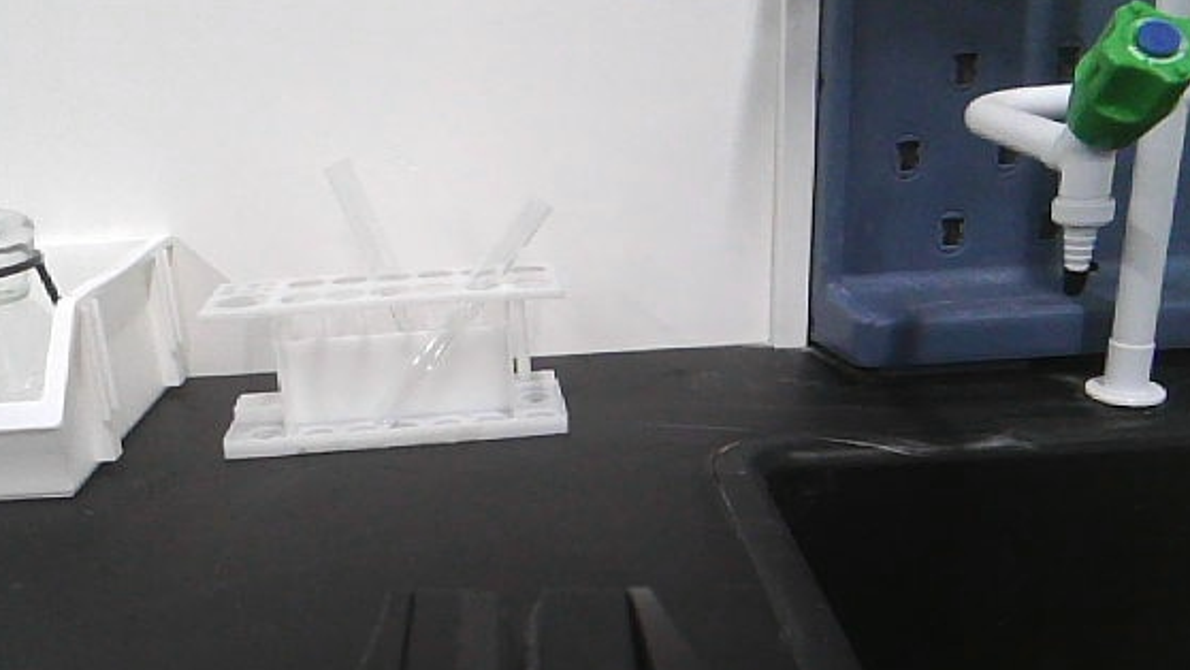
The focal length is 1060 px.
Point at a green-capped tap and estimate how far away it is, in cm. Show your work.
Location: (1129, 80)
Edge pixels: (1092, 46), (1174, 107)
Size in the image = √((1174 − 1092)² + (107 − 46)²) = 102 px
Physical size ≈ 4.1 cm
Distance = focal length × physical size ÷ size in the image = 1060 × 4.1 ÷ 102 = 42.6 cm
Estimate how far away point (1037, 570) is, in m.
0.647
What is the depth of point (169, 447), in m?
0.696
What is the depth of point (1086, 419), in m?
0.653
